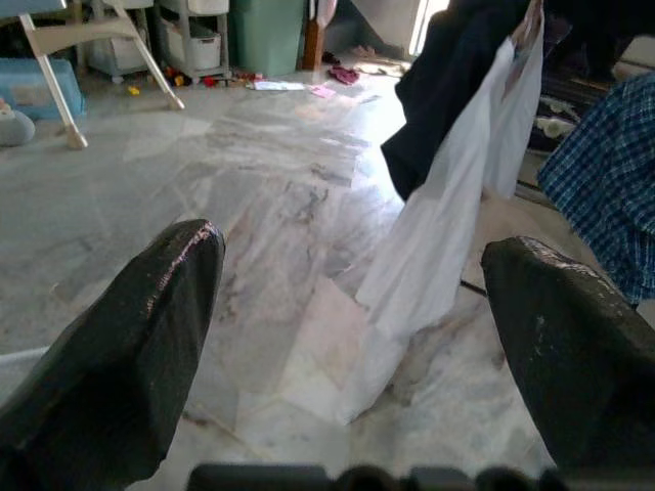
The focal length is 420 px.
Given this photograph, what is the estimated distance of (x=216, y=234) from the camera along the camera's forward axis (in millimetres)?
97

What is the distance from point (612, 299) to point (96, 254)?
1.271 m

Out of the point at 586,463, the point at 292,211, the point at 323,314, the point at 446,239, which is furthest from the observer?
the point at 292,211

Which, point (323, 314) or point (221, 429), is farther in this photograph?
point (323, 314)

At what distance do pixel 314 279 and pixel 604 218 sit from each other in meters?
0.711

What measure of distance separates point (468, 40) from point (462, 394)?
781 mm

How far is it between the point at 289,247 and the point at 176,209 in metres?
0.397

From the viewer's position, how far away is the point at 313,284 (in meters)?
1.163

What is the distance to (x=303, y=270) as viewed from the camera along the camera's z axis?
1200mm

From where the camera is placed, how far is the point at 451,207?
49.2 cm

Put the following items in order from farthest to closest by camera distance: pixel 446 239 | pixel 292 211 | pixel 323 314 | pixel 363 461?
pixel 292 211 > pixel 323 314 > pixel 363 461 > pixel 446 239

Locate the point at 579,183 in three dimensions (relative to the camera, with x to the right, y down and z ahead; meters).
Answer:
(0.459, -0.105, 0.750)

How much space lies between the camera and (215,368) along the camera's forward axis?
36.52 inches

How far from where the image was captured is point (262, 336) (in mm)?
1009

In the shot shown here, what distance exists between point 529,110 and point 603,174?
0.545ft

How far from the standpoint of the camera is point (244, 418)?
85.4 cm

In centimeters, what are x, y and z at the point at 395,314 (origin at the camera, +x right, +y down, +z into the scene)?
(9.6, 10.4, 58.3)

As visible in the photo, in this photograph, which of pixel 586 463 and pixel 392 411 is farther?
pixel 392 411

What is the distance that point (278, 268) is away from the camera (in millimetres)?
1194

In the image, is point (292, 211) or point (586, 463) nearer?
point (586, 463)

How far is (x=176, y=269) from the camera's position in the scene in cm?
7.3

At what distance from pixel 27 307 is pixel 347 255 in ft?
2.756

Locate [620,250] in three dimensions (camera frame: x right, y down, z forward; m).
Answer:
(0.499, 0.015, 0.702)
